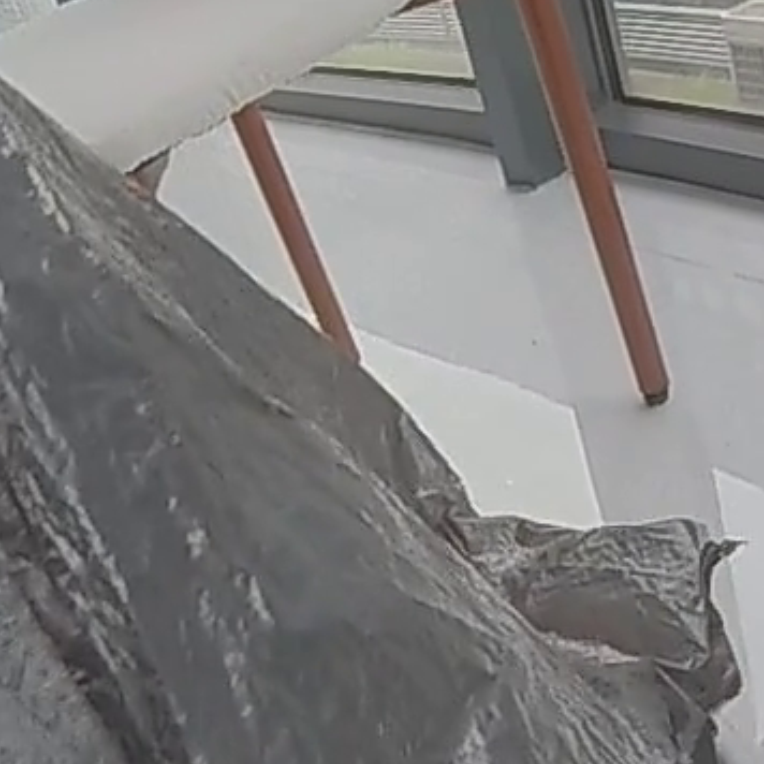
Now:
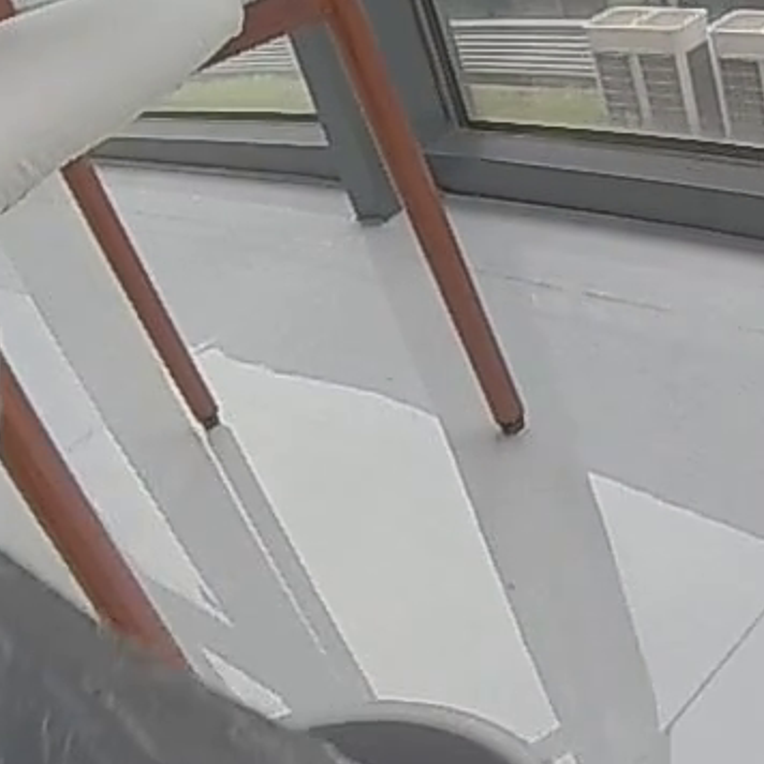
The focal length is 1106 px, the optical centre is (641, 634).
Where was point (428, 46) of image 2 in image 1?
[590, 18]
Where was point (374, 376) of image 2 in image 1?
[505, 349]
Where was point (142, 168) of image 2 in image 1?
[305, 122]
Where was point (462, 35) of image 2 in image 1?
[617, 12]
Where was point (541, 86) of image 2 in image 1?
[679, 72]
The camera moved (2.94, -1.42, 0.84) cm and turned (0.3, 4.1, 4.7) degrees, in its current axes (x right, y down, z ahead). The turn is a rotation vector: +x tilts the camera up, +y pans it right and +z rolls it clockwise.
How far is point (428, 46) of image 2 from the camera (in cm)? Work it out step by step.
In image 1: (590, 18)
Lens distortion: too large to triangulate
Estimated depth: about 119.7 cm
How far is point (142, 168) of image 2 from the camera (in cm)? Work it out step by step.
In image 1: (305, 122)
Lens distortion: too large to triangulate
Estimated depth: about 169.3 cm
